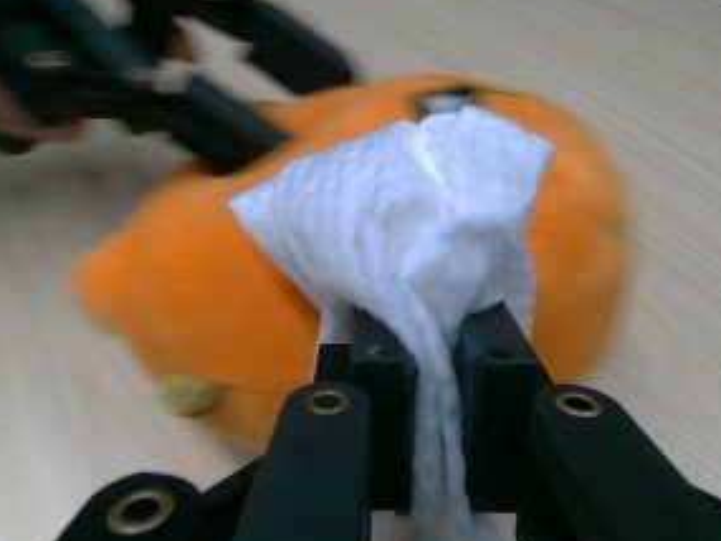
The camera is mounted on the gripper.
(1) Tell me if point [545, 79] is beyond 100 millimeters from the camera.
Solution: yes
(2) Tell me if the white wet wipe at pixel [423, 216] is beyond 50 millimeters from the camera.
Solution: yes
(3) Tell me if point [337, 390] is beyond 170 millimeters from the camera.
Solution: no
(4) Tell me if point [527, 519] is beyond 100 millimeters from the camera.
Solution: no
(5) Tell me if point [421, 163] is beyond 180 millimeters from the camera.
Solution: no
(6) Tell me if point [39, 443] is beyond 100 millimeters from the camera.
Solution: yes
